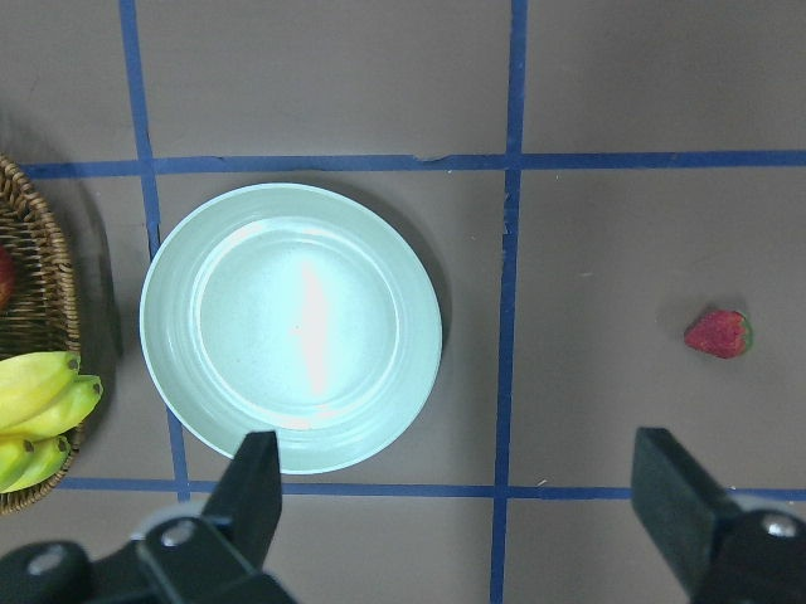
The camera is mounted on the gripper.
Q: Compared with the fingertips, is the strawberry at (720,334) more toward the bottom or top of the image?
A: top
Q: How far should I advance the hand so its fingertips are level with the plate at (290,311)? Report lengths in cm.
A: 24 centimeters
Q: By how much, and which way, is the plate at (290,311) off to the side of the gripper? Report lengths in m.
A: 0.10 meters to the left
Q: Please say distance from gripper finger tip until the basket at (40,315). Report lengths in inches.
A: 15 inches
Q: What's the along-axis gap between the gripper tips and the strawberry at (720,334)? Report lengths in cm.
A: 22 centimeters
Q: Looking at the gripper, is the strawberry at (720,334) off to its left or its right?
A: right
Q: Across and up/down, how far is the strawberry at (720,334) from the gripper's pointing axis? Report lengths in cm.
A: 18 centimeters to the right; 3 centimeters down
